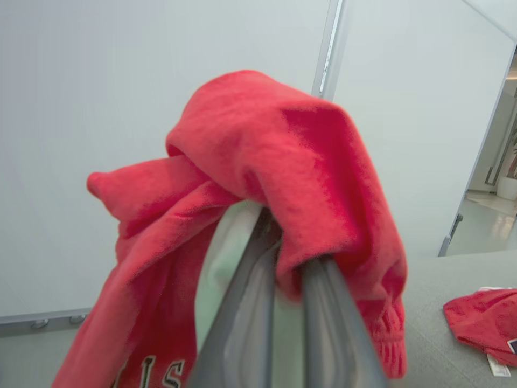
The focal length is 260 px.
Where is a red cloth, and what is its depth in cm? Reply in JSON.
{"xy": [503, 321], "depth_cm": 40.2}
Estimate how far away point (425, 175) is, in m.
1.166
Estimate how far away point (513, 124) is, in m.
3.927
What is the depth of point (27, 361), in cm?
57.8
